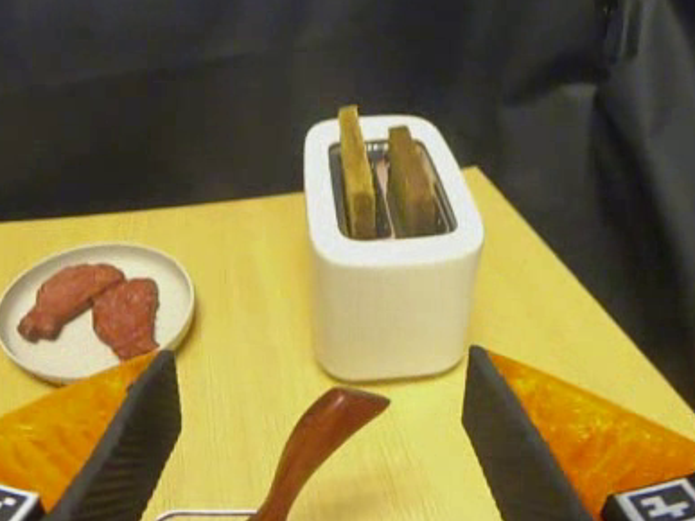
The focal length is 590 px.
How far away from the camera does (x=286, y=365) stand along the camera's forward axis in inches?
19.39

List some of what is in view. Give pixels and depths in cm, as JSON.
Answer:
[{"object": "desk", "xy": [248, 327], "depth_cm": 53.0}, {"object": "wooden spoon", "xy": [275, 507], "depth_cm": 27.1}]

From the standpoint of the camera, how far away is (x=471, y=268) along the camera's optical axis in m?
0.400

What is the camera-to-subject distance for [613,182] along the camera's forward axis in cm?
86.2

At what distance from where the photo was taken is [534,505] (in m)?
0.101

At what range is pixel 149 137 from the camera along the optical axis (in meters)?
0.716

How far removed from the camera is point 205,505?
14.79 inches

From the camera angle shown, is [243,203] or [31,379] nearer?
[31,379]

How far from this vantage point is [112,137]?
70.0 cm

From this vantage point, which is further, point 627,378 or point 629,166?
point 629,166

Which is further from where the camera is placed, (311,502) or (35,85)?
(35,85)

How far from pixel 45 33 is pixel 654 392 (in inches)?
31.07

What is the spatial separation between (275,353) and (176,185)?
381mm

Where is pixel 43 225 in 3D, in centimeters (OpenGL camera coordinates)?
(-38.5, 3.2, -66.5)

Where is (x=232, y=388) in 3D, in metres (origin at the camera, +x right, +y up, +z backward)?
(-0.094, -0.127, -0.472)

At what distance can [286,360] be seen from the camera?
497mm

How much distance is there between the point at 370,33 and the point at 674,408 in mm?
639

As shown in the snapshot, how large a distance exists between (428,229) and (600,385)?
0.226 m
